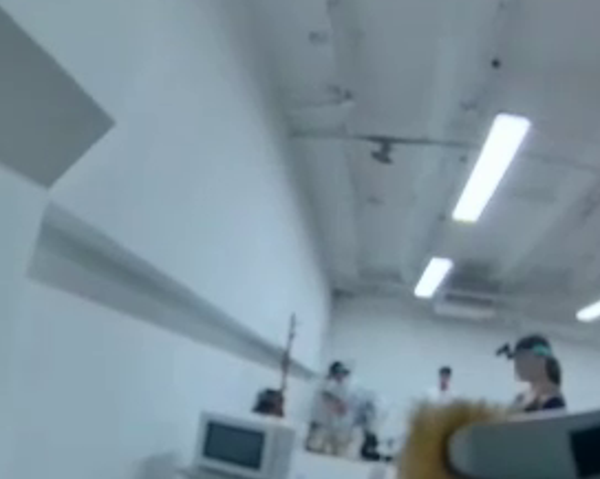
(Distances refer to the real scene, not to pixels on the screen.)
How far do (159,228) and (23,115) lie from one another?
0.59 meters

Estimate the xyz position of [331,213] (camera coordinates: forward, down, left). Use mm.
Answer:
(3770, -293, -348)

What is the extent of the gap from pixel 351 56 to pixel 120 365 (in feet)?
7.62

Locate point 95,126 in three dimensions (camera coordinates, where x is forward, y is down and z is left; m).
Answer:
(0.612, -0.245, 0.388)

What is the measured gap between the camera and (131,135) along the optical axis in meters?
0.93

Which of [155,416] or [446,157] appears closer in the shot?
[155,416]

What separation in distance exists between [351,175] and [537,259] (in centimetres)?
317.5

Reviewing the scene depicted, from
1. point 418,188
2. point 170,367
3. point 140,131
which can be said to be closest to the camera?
point 140,131

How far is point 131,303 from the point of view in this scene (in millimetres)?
1096

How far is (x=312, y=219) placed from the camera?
361.9 centimetres

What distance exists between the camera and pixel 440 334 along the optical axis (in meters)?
4.91

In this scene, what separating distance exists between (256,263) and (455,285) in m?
4.10

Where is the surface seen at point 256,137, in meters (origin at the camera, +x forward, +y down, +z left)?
(1.971, -0.587, 0.236)

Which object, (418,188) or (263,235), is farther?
(418,188)

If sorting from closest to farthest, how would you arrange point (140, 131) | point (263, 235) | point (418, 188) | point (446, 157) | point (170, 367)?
1. point (140, 131)
2. point (170, 367)
3. point (263, 235)
4. point (446, 157)
5. point (418, 188)

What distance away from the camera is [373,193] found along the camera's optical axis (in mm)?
3666

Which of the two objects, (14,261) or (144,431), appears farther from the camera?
(144,431)

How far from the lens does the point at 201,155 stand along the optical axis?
4.440 feet

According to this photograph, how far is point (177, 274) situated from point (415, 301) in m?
4.81

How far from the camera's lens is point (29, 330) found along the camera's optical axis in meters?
0.68

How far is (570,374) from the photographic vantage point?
173.50 inches

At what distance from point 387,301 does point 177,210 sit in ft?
15.39

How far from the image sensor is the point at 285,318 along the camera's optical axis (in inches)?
104.61
